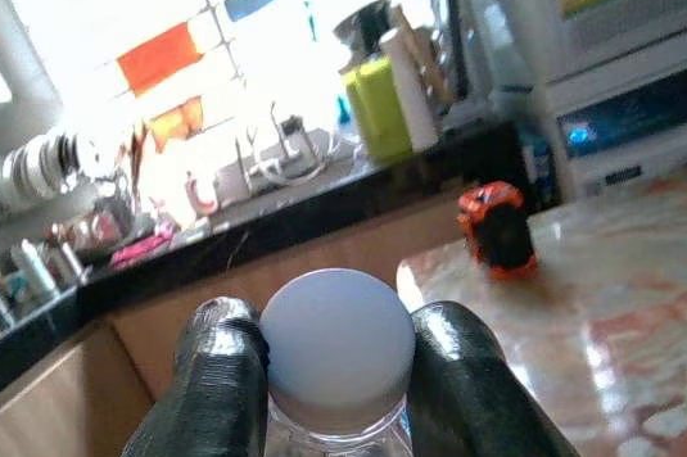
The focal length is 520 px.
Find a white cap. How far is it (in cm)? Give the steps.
Location: (338, 327)
Endpoints: (329, 270), (352, 433)
Size in the image = √((352 − 329)² + (433 − 270)²) = 165 px
Physical size ≈ 3.1 cm
Depth = focal length × physical size / size in the image = 520 × 3.1 / 165 = 9.8 cm
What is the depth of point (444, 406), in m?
0.08
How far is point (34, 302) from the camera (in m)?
1.32
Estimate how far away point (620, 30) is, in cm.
79.0
